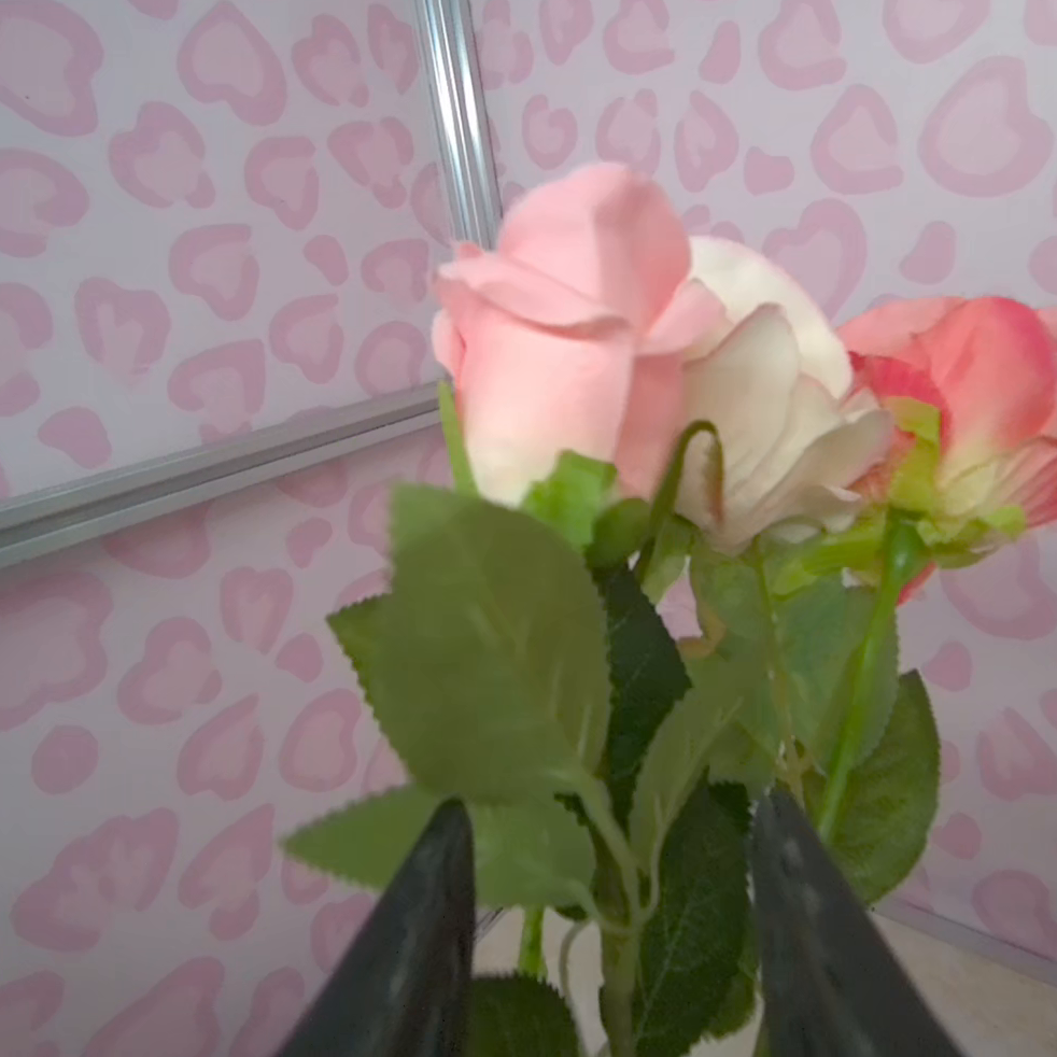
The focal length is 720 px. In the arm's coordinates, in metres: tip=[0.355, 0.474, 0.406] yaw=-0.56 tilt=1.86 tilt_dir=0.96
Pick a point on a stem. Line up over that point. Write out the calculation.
Stem: pixel (833, 794)
Where the gripper would land: (612, 909)
Offset right in the image ~ 0.045 m
Offset up in the image ~ 0.055 m
Image right, in the arm's axes = (cos(yaw), sin(yaw)) = (cos(-0.56), sin(-0.56)) = (0.847, -0.531)
Image up, in the arm's axes = (-sin(yaw), cos(yaw)) = (0.531, 0.847)
Move = offset right * image right + offset up * image up = 0.045 * (0.847, -0.531) + 0.055 * (0.531, 0.847) = (0.067, 0.023) m
New position = tip + move = (0.355, 0.474) + (0.067, 0.023) = (0.422, 0.497) m
Length of the move = sqrt(0.067**2 + 0.023**2) = 0.071 m
Lined up before moving (within 0.02 m)? 0.071 >= 0.02, so no
